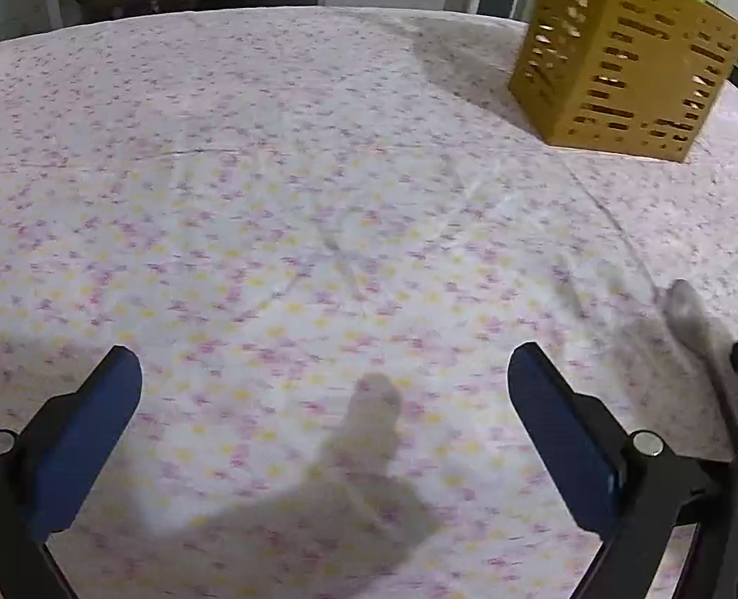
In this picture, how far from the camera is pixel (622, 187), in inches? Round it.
10 inches

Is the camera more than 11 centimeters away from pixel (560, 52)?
yes

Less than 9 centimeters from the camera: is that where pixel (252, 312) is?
no

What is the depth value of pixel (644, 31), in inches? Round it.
8 inches

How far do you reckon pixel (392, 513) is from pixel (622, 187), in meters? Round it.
0.23 meters

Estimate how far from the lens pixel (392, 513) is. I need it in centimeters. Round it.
13 centimeters

